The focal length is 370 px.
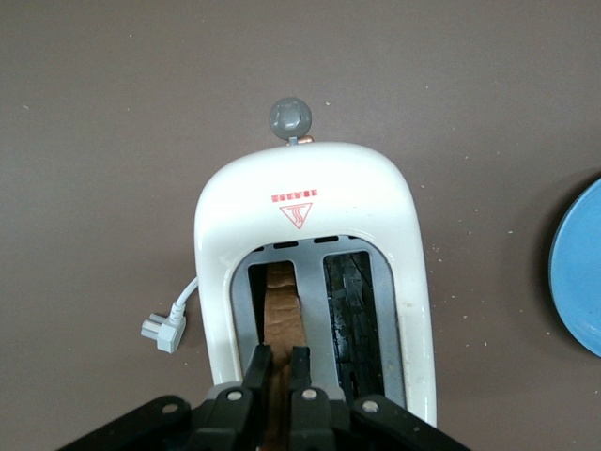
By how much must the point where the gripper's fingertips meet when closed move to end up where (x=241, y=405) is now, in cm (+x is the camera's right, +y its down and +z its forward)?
(-0.9, -0.7, -5.2)

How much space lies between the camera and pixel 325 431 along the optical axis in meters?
0.093

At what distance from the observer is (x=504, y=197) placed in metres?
0.348

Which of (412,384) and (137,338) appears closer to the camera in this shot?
(412,384)

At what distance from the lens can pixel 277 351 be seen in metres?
0.158

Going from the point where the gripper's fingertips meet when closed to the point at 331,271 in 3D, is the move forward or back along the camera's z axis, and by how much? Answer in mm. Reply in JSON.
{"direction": "forward", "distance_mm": 46}

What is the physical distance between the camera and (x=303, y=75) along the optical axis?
0.339m

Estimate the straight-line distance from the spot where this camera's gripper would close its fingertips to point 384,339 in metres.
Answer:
0.067

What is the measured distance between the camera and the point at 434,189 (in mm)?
349

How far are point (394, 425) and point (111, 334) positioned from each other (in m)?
0.357

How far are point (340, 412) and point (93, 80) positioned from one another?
1.212 feet

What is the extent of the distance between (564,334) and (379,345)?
0.904 ft

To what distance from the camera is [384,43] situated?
13.13 inches

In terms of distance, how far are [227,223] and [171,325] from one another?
0.658 ft

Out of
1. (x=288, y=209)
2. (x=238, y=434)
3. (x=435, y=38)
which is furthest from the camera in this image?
(x=435, y=38)

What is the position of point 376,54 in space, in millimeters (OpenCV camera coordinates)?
(67, -161, 335)

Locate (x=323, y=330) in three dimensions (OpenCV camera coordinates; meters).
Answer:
(0.011, 0.056, 0.203)

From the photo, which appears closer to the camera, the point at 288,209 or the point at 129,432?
the point at 129,432

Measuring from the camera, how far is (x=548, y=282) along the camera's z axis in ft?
1.172

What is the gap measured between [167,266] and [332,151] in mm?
240

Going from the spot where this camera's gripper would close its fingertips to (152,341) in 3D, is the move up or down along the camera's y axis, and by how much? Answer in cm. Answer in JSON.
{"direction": "down", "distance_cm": 5.3}

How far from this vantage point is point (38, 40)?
0.340 metres

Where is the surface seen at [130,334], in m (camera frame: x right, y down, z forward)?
(-0.179, 0.109, 0.373)

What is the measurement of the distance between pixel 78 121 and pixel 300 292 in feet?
0.969

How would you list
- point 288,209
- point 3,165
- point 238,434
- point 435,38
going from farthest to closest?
point 3,165 > point 435,38 > point 288,209 > point 238,434

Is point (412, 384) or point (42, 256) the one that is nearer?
point (412, 384)

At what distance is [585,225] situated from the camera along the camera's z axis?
343 millimetres
